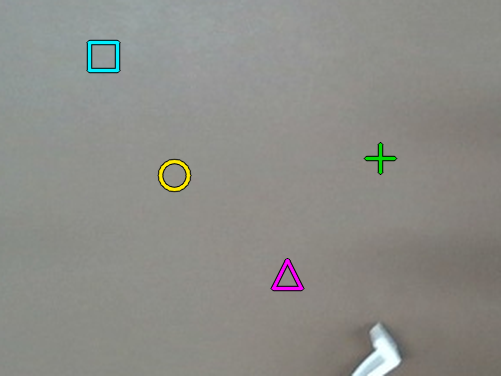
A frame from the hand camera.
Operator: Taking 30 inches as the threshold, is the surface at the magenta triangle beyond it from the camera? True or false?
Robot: false
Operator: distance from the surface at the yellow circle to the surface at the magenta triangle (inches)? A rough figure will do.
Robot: 4 inches
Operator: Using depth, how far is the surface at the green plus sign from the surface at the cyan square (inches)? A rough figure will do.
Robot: 8 inches
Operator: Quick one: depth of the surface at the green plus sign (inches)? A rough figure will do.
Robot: 18 inches
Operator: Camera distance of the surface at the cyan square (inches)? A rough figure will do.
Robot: 19 inches
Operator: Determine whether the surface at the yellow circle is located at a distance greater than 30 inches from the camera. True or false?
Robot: false
